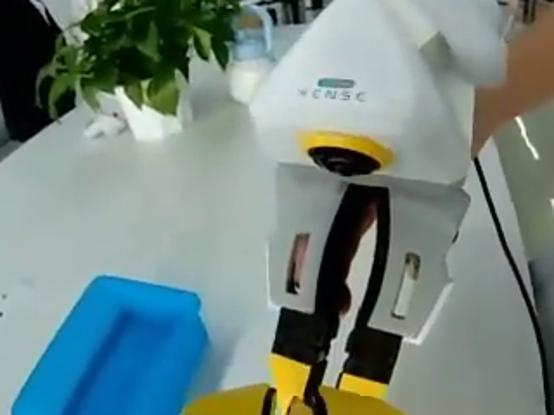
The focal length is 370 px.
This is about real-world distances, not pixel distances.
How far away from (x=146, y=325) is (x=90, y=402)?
0.09 m

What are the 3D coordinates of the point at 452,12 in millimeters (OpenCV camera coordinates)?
(57, -64, 98)

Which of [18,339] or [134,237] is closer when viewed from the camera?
[18,339]

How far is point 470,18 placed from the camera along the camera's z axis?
9.7 cm

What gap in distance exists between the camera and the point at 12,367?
299 millimetres

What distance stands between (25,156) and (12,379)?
646mm

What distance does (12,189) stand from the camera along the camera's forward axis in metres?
0.62

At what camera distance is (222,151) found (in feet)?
1.91

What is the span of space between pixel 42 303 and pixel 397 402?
0.40 metres

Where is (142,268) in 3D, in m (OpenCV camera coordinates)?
(-0.155, 0.071, 0.397)

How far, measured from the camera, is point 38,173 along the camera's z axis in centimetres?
65.1

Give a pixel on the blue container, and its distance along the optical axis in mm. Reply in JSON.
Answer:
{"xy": [113, 365], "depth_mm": 288}

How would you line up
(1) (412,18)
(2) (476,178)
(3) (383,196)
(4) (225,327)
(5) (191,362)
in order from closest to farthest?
(1) (412,18) → (3) (383,196) → (5) (191,362) → (4) (225,327) → (2) (476,178)

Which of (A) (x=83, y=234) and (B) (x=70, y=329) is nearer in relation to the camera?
(B) (x=70, y=329)

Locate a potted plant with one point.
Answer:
(141, 45)

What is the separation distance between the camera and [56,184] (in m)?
0.60

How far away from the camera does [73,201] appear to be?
53.8cm

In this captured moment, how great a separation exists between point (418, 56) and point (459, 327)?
0.27 meters

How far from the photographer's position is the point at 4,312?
0.36 m
